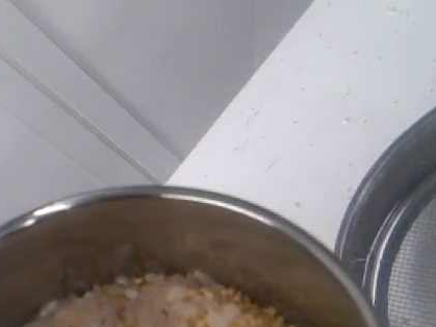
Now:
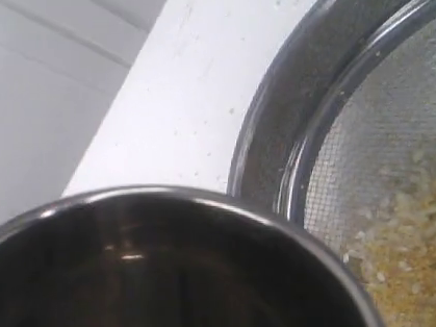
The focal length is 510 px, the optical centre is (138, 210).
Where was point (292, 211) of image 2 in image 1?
[376, 298]
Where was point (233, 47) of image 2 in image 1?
[301, 149]
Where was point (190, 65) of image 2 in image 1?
[255, 159]
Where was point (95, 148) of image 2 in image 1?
hidden
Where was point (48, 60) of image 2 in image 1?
[62, 143]
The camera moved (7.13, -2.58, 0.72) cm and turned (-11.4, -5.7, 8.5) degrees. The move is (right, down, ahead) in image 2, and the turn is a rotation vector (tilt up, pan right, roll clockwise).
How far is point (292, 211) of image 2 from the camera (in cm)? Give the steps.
Match in image 1: (376, 298)
Lens distortion: small
With the camera's turn undone = (376, 298) rotated by (11.4, 5.7, -8.5) degrees = (442, 156)
Parallax in x = 442 - 292 = 150 px
Pixels from centre = 442 - 138 = 304 px
Depth = (focal length * move right - pixels from centre * move ahead) / parallax = (510 * 7.13 - 304 * 0.72) / 150 = (3636.3 - 218.88) / 150 = 3417.42 / 150 = 22.8 cm
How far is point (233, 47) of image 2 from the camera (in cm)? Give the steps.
Match in image 1: (301, 149)
Lens distortion: small
With the camera's turn undone = (301, 149) rotated by (11.4, 5.7, -8.5) degrees = (349, 8)
Parallax in x = 349 - 233 = 116 px
Pixels from centre = 349 - 138 = 211 px
Depth = (focal length * move right - pixels from centre * move ahead) / parallax = (510 * 7.13 - 211 * 0.72) / 116 = (3636.3 - 151.92) / 116 = 3484.38 / 116 = 30.0 cm
